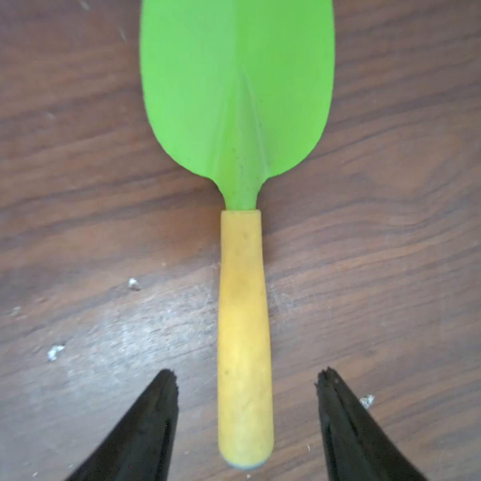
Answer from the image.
Is the gripper's aim off the scoop located at column 236, row 61 by no more than 5 cm? Format: JSON
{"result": false}
Is the scoop located at column 236, row 61 still farther away than 2.5 cm along the line the tool tip is pointing? Format: JSON
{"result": true}
